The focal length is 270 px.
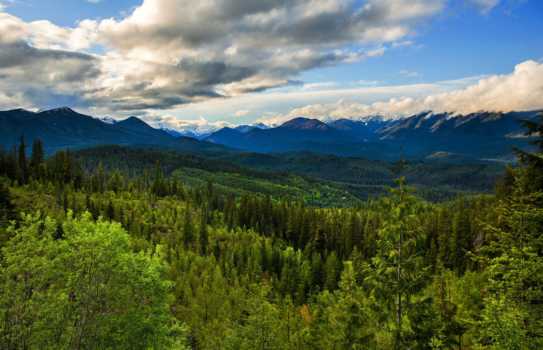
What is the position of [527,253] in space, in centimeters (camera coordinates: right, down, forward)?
(1315, 405, 1393)

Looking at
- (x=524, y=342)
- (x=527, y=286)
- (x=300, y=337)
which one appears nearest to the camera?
(x=524, y=342)

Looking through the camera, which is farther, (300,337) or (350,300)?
(300,337)

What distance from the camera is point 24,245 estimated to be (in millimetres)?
13344

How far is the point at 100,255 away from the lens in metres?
14.4

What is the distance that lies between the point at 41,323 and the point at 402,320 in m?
18.3

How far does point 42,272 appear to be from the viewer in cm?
1405

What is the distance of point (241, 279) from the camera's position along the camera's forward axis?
55.9 metres

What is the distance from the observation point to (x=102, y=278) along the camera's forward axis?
50.8 ft

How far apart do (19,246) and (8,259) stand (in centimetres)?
143

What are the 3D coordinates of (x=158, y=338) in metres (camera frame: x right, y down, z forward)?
(-7.26, 10.49, 17.39)

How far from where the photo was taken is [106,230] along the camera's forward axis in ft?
55.2

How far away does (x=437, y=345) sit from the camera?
12383 millimetres

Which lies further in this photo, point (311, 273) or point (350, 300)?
point (311, 273)

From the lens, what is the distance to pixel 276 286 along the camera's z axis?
62438mm

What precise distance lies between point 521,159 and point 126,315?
2773cm

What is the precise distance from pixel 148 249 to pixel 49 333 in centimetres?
695

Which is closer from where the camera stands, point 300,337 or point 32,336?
point 32,336

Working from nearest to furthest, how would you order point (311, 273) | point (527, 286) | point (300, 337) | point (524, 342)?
point (524, 342), point (527, 286), point (300, 337), point (311, 273)

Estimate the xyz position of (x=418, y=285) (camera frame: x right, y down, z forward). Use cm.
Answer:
(713, 534, 1312)

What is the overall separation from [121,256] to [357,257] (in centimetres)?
5263

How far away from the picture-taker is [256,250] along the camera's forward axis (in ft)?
232

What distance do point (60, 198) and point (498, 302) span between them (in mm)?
85292
